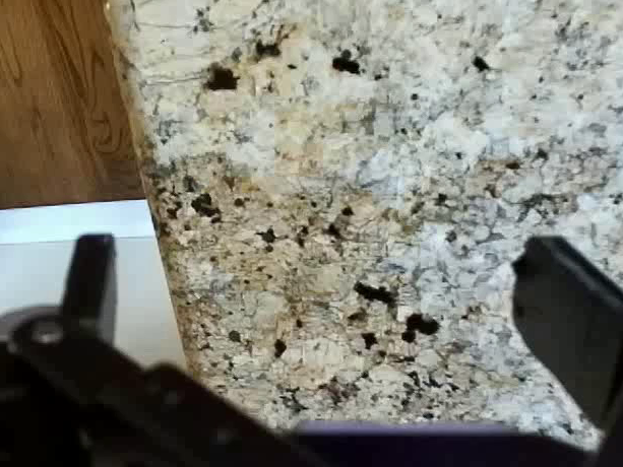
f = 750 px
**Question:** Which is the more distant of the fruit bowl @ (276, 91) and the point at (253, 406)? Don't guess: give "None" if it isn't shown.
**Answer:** None

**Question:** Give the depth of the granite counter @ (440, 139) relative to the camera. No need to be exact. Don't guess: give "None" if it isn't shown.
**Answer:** The camera is 48 centimeters from the granite counter @ (440, 139).

